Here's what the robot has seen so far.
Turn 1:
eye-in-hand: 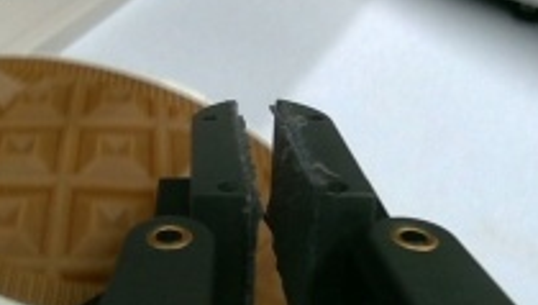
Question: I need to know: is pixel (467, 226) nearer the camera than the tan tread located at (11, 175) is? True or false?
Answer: False

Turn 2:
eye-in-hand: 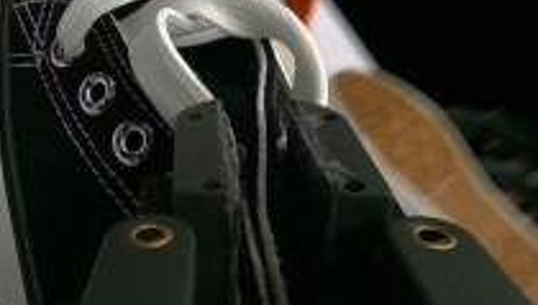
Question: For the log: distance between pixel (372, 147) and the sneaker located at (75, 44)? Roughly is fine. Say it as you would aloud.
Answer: Three hundred thirty-one millimetres

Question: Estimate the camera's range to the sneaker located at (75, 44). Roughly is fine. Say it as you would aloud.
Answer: One hundred twenty-nine millimetres

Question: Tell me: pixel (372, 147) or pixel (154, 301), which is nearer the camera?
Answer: Pixel (154, 301)

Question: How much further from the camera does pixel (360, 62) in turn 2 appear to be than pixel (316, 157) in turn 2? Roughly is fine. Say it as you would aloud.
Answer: Five hundred ninety-six millimetres

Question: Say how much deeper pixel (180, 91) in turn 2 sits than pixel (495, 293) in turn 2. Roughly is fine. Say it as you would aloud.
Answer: Fifty-seven millimetres

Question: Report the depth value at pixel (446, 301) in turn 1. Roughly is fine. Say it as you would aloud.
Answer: Sixty-five millimetres

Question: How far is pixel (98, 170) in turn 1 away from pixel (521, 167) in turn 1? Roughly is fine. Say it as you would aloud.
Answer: One hundred seventy-six millimetres

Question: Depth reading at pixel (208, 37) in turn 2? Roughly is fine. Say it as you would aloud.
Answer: One hundred fifty millimetres

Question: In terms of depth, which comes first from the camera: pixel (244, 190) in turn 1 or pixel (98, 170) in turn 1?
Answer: Pixel (244, 190) in turn 1

